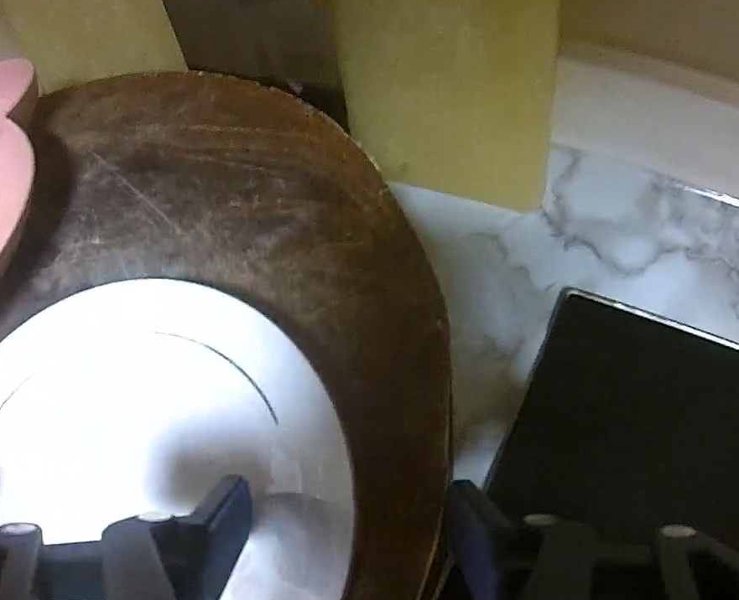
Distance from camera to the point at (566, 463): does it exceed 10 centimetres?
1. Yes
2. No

1. Yes

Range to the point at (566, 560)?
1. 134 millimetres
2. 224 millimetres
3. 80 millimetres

3. 80 millimetres

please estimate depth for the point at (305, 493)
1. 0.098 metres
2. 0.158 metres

2. 0.158 metres

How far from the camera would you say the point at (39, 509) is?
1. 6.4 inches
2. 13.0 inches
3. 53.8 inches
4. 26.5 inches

1. 6.4 inches

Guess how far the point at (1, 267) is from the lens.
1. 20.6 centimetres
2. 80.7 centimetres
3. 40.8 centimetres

1. 20.6 centimetres

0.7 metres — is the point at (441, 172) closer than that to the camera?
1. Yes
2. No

1. Yes

